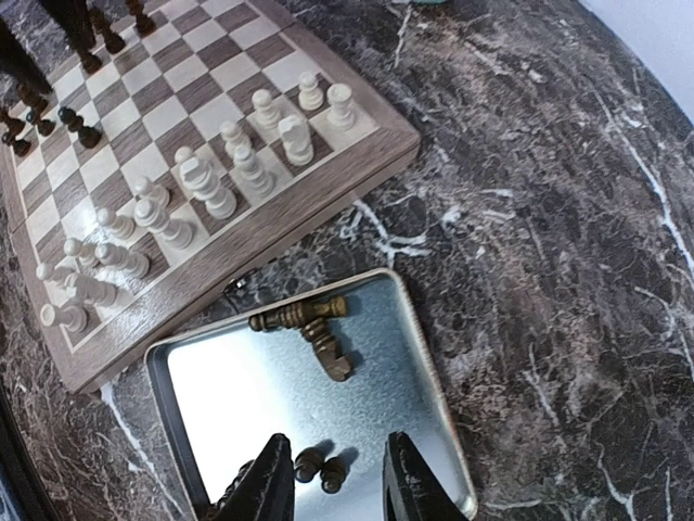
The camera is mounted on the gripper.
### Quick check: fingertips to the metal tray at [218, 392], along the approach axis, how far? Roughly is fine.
4 inches

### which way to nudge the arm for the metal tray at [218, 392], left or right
Left

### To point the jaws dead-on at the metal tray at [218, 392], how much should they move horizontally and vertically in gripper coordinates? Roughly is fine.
3 inches left and 3 inches down

